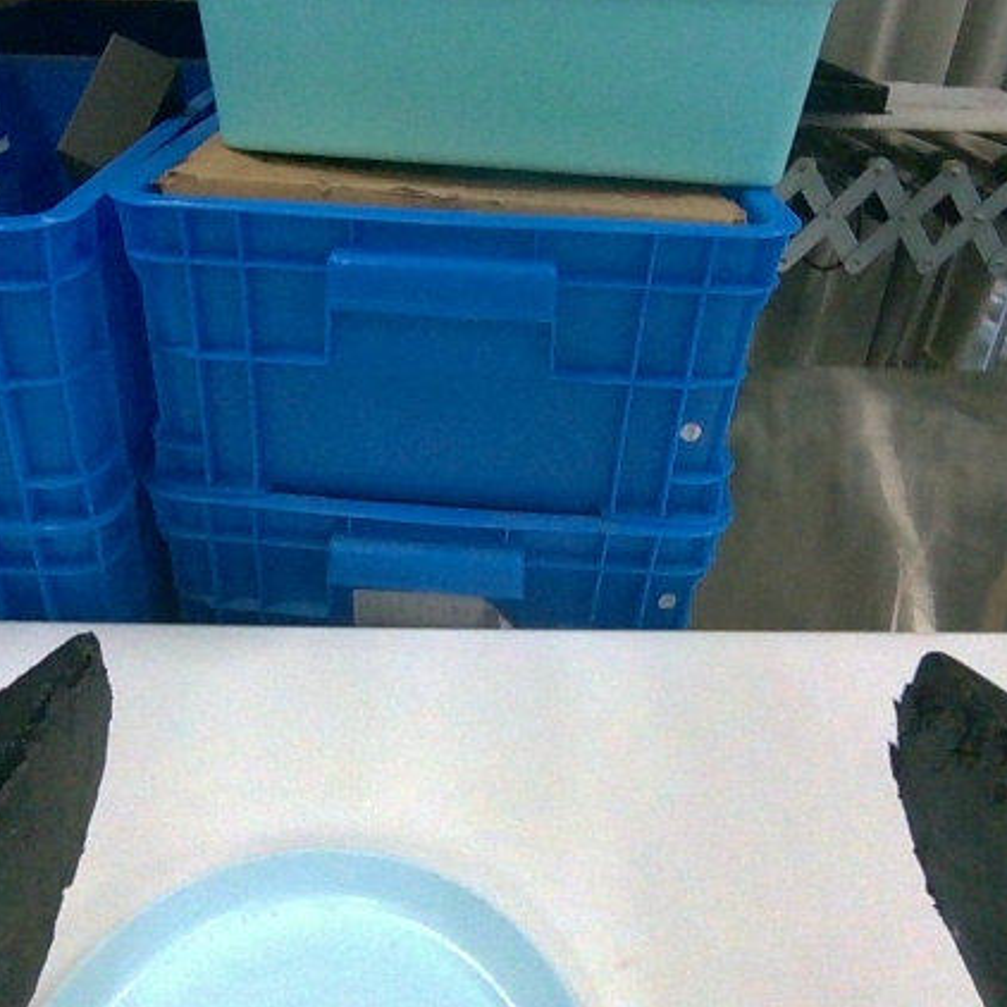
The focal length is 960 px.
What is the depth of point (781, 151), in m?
0.478
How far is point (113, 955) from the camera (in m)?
0.337
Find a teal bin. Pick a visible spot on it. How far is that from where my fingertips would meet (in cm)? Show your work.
Where the fingertips would meet: at (503, 676), depth ≈ 10.1 cm
Teal bin: at (509, 44), depth ≈ 46.6 cm
Forward = object depth − fingertip depth = 46.6 − 10.1 = 36.5 cm
Right of the fingertips ≈ 3.5 cm
Down from the fingertips ≈ -22.7 cm
Total distance = √(forward² + right² + down²) = √(36.5² + 3.5² + (-22.7)²) = 43.1 cm
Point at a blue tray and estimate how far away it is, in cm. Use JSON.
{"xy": [316, 948], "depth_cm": 34.4}
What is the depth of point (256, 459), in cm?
49.7
